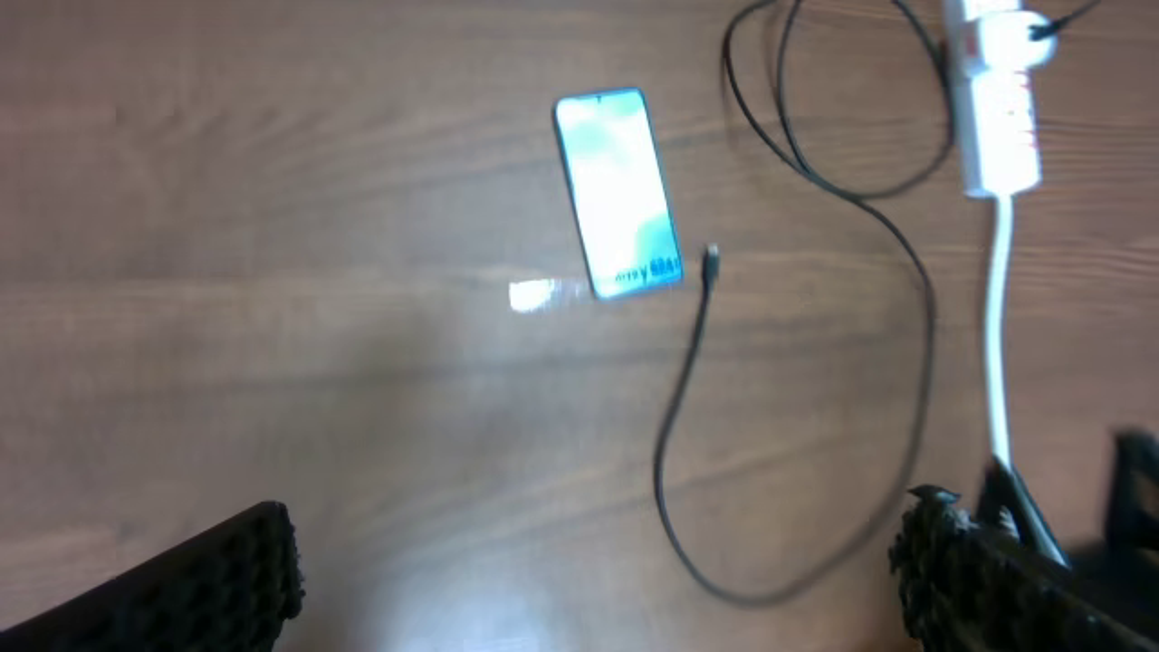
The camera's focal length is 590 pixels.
(1) Would you say the phone is wider than 4.8 cm?
Solution: yes
(2) Tell me how far into the scene the phone sits, measured from the camera. A rough figure will do.
Solution: about 47 cm
(3) how long is the thing, the phone
A rough figure will do.
Solution: about 16 cm
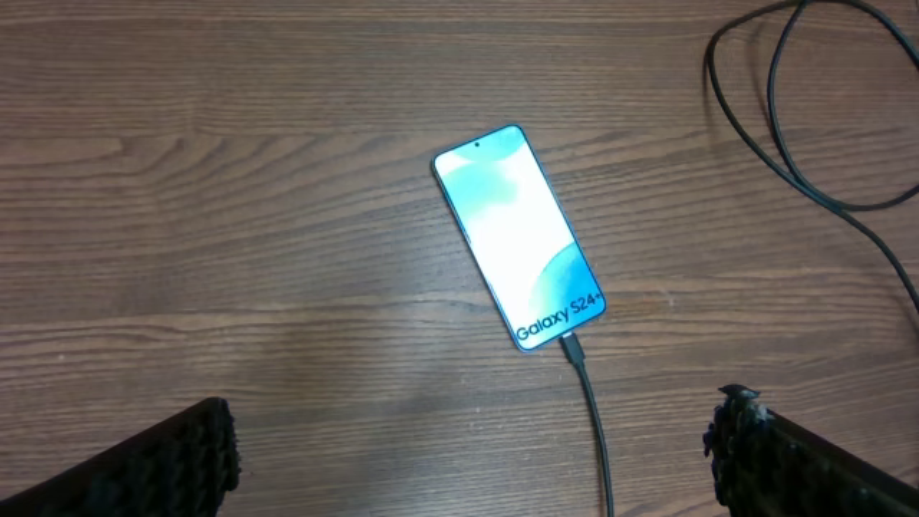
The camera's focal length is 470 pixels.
(4) Tell me how far into the scene the phone sits, measured from the camera. A rough figure will do.
Solution: about 34 cm
